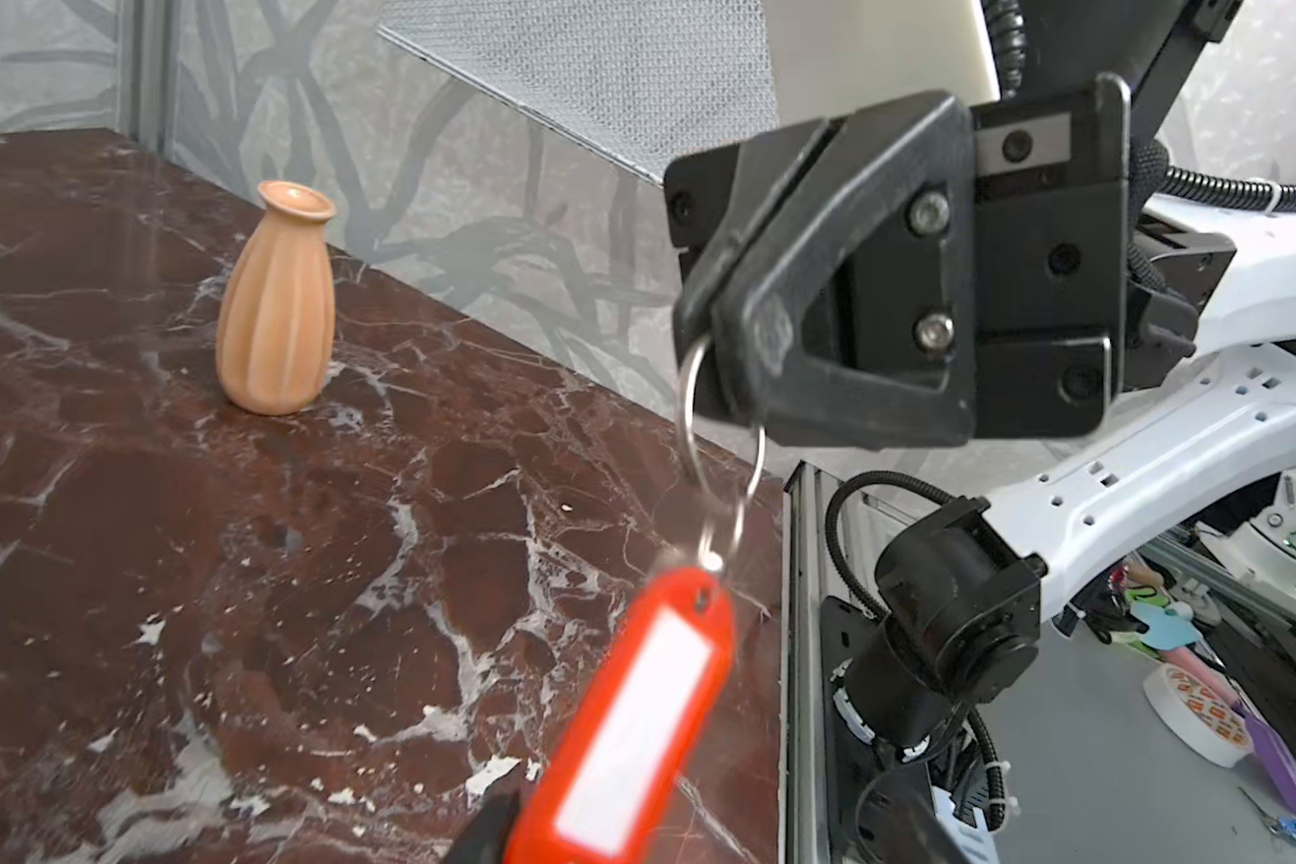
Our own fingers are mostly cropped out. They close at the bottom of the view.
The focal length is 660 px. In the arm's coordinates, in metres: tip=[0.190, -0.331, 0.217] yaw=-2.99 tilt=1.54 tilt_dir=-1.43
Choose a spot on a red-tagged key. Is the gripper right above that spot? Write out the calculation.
Red-tagged key: pixel (590, 816)
Spot straight below the gripper: below the image
Offset right in the image ≈ -0.019 m
Offset up in the image ≈ -0.010 m, ignoring height (the point only appears above the landing spot because of the viewpoint)
Image right, in the arm's axes = (cos(yaw), sin(yaw)) = (cos(-2.99), sin(-2.99)) = (-0.989, -0.151)
Image up, in the arm's axes = (-sin(yaw), cos(yaw)) = (0.151, -0.989)
Move = offset right × image right + offset up × image up = -0.019 × (-0.989, -0.151) + (-0.010) × (0.151, -0.989) = (0.017, 0.013) m
Goal = tip + move = (0.190, -0.331) + (0.017, 0.013) = (0.207, -0.318) m
Length of the move = √(0.017² + 0.013²) = 0.021 m
Lined up (within 0.02 m)? 0.021 ≥ 0.02, so no
